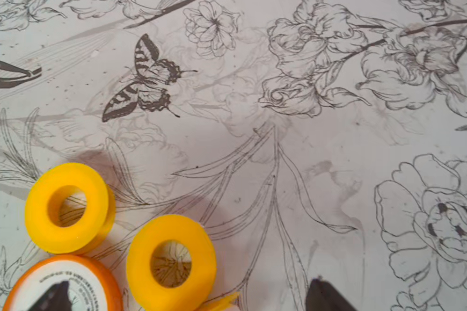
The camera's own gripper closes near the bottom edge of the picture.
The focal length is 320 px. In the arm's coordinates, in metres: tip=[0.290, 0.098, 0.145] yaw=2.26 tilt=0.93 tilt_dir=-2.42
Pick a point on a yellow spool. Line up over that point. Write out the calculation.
Yellow spool: at (166, 301)
Where the gripper would land: (198, 297)
Gap right in the image ≈ -0.020 m
Gap up in the image ≈ -0.002 m
Image right, in the arm's axes = (cos(yaw), sin(yaw)) = (cos(2.26), sin(2.26)) = (-0.636, 0.772)
Image up, in the arm's axes = (-sin(yaw), cos(yaw)) = (-0.772, -0.636)
Move = gap right * image right + gap up * image up = -0.020 * (-0.636, 0.772) + (-0.002) * (-0.772, -0.636) = (0.014, -0.014) m
Goal = tip + move = (0.290, 0.098) + (0.014, -0.014) = (0.304, 0.084) m
Distance to move = sqrt(0.014^2 + (-0.014)^2) = 0.01980 m
Lined up before the move (within 0.02 m)? 0.01980 < 0.02, so yes
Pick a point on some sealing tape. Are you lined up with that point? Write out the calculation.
Sealing tape: at (66, 179)
Where the gripper would land: (198, 297)
Gap right in the image ≈ -0.095 m
Gap up in the image ≈ 0.070 m
Image right, in the arm's axes = (cos(yaw), sin(yaw)) = (cos(2.26), sin(2.26)) = (-0.636, 0.772)
Image up, in the arm's axes = (-sin(yaw), cos(yaw)) = (-0.772, -0.636)
Move = gap right * image right + gap up * image up = -0.095 * (-0.636, 0.772) + 0.070 * (-0.772, -0.636) = (0.006, -0.118) m
Goal = tip + move = (0.290, 0.098) + (0.006, -0.118) = (0.296, -0.020) m
Distance to move = sqrt(0.006^2 + (-0.118)^2) = 0.118 m
Lined up (within 0.02 m)? 0.118 >= 0.02, so no
